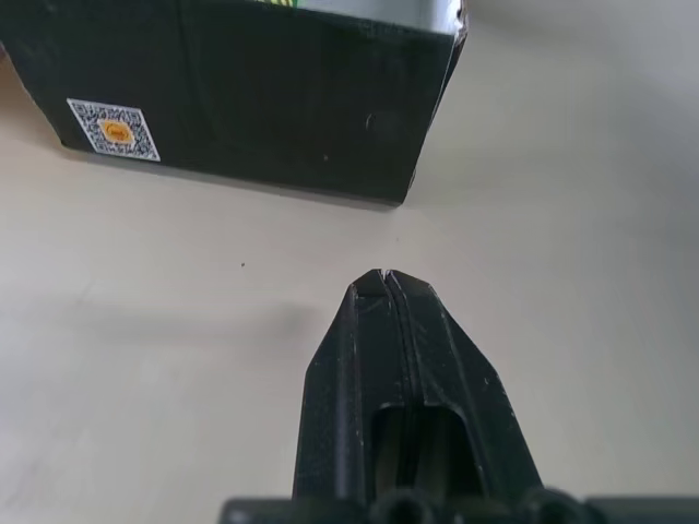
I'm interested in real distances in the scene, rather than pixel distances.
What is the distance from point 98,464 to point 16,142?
0.12 m

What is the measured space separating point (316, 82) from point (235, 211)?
0.183 ft

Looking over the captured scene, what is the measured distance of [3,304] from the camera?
12.7cm

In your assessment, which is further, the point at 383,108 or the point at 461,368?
the point at 383,108

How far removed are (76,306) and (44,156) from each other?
63 mm

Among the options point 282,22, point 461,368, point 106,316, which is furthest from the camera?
point 106,316

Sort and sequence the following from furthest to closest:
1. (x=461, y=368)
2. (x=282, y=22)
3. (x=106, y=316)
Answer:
(x=106, y=316) > (x=282, y=22) > (x=461, y=368)

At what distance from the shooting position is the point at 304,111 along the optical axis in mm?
131

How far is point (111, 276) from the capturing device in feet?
0.45

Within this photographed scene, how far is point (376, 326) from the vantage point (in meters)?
0.07

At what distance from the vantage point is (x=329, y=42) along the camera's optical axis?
111mm

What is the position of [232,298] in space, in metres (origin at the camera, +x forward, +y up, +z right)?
(0.138, -0.011, -0.038)

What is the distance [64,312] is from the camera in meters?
0.13

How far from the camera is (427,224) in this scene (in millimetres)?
163

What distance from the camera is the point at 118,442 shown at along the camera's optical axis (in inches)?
4.49

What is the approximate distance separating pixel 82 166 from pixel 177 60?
6.4 centimetres

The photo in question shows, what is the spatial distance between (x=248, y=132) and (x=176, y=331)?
6.7 cm

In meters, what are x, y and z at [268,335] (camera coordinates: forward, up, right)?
(0.133, -0.022, -0.025)

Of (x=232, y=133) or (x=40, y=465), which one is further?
(x=232, y=133)

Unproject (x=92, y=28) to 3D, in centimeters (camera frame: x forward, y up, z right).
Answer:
(11.3, 6.3, -6.8)

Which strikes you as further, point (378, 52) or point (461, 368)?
point (378, 52)

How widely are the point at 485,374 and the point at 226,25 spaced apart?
10.4 cm

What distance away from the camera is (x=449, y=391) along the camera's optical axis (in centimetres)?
6.3
